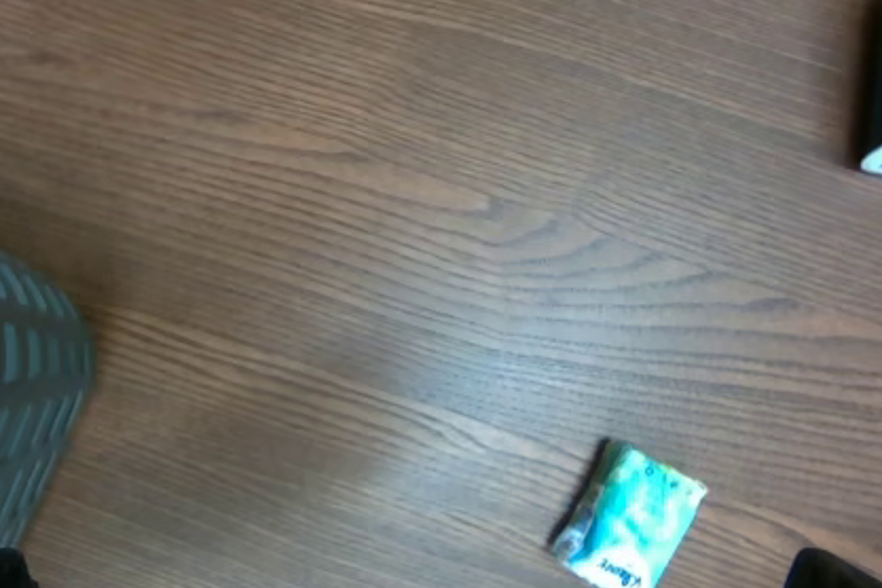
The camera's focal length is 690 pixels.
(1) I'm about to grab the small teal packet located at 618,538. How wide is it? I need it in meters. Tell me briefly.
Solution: About 0.053 m.
